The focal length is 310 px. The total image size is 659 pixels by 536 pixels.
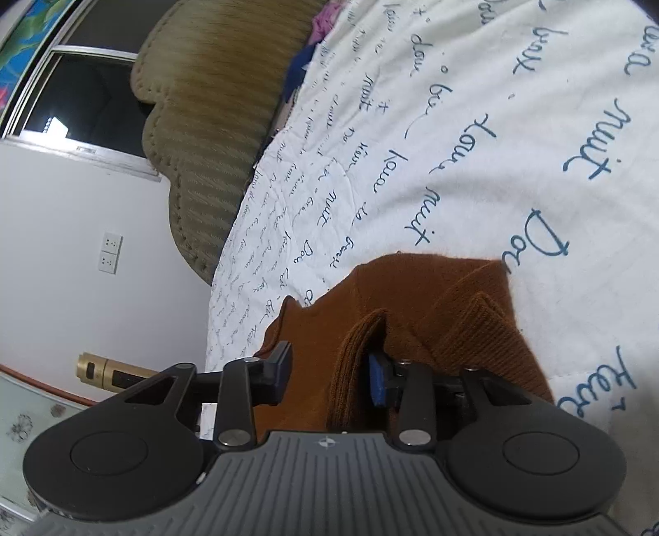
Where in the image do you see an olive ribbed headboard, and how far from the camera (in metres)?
(205, 144), 1.169 metres

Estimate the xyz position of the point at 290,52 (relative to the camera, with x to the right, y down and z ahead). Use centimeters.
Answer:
(-17.3, -112.0, 124.1)

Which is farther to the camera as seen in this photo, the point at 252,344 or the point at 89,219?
the point at 89,219

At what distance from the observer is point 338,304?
0.228 metres

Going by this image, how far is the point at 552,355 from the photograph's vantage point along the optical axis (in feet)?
0.287

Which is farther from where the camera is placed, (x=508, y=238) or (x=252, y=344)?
(x=252, y=344)

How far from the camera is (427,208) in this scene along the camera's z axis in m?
0.169

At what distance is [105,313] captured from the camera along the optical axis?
44.17 inches

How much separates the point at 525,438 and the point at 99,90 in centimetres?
183.6

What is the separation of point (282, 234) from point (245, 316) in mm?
150

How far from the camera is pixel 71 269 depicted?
103.4 centimetres

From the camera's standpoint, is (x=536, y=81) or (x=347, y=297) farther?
(x=347, y=297)

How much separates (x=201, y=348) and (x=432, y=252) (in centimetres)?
136.9

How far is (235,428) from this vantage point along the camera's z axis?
0.195ft

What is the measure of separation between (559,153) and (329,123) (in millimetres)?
324

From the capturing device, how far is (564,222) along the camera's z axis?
0.299ft

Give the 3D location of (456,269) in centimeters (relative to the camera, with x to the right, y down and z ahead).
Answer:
(5.9, -0.3, 13.0)

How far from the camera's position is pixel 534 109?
0.104m
